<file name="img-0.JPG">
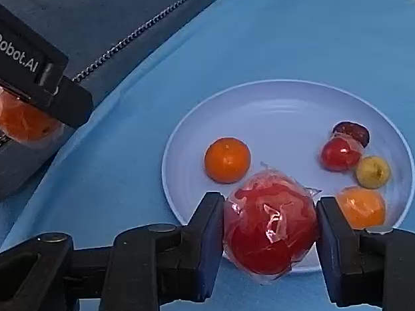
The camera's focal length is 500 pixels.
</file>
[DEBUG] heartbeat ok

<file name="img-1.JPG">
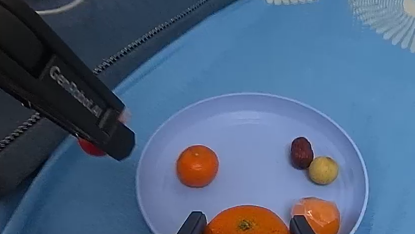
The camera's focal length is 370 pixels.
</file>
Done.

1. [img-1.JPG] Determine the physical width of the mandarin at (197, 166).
3.8 centimetres
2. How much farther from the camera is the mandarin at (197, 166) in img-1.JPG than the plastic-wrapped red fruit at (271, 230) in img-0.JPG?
18.8 centimetres
